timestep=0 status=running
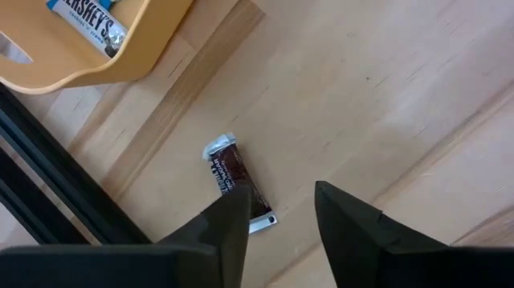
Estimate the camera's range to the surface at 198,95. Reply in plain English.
It's about 7.7 inches away.
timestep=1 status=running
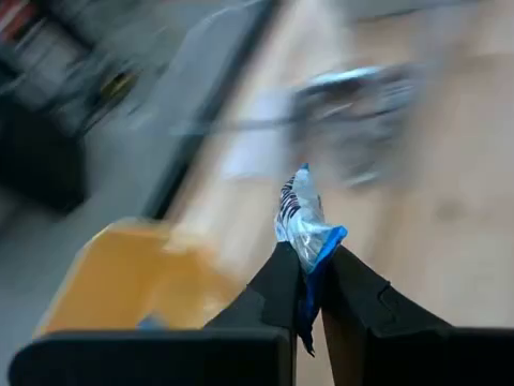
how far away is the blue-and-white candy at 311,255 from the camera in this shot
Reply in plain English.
The blue-and-white candy at 311,255 sits about 3.5 inches away.
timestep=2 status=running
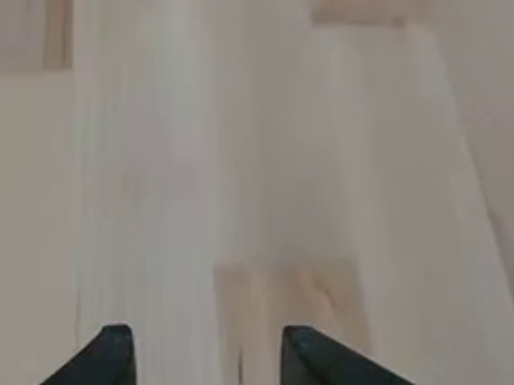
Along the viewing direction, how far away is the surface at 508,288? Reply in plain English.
Maybe 8.5 inches.
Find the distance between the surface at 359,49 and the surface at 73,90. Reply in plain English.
Best guess: 4.0 inches.
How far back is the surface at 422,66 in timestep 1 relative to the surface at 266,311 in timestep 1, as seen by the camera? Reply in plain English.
Close to 10.0 inches.
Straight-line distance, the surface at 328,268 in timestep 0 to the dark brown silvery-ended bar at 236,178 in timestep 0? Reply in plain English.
Best guess: 3.8 inches.
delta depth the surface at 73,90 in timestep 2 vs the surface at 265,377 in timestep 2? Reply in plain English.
Something like 1.7 inches.
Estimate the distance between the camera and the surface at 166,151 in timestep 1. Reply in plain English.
79.1 inches.
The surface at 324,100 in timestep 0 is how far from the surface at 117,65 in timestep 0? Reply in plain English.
5.2 inches or so.
